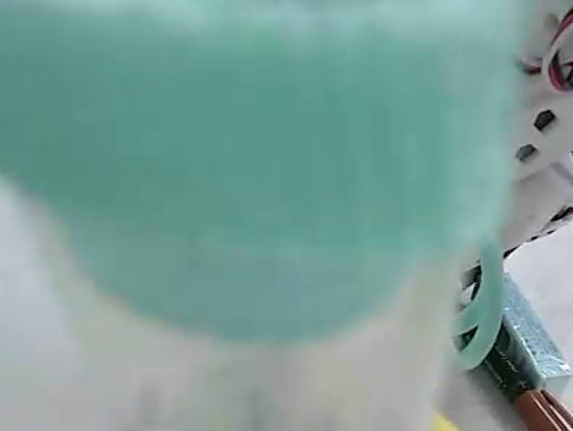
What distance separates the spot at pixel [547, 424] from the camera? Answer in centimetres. 24.5 cm
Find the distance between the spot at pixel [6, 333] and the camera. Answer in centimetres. 29.6 cm
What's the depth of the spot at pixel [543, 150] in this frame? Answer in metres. 0.223 m
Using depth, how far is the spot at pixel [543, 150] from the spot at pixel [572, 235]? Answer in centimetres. 13.8 cm
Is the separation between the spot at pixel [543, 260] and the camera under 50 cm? Yes
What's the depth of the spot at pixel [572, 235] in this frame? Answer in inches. 13.4 in
